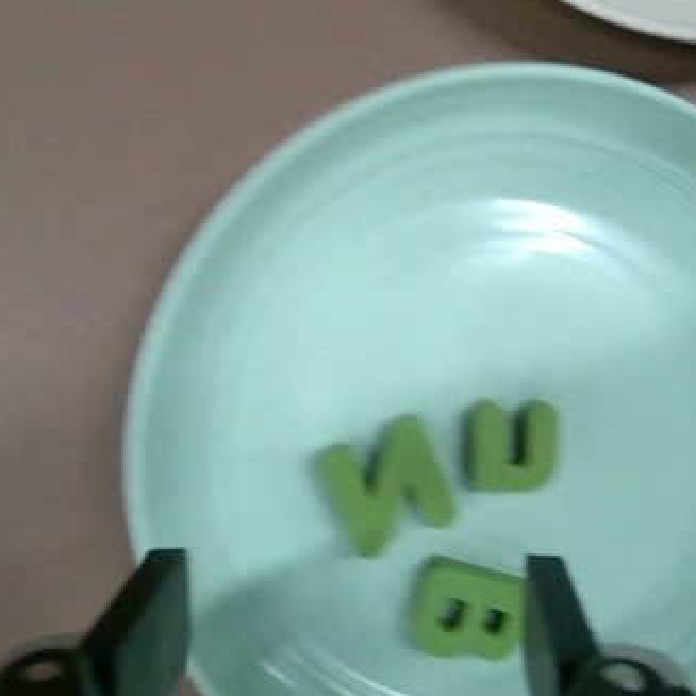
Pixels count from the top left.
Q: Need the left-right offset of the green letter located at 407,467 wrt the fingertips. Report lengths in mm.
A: 10mm right
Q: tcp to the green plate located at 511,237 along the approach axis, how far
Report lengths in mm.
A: 68mm
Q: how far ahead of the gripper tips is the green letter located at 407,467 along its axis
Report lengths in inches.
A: 2.2in
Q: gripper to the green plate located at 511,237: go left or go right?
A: right
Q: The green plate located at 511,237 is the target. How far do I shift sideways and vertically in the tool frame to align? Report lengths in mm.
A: 39mm right, 74mm up
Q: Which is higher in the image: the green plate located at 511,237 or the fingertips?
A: the green plate located at 511,237
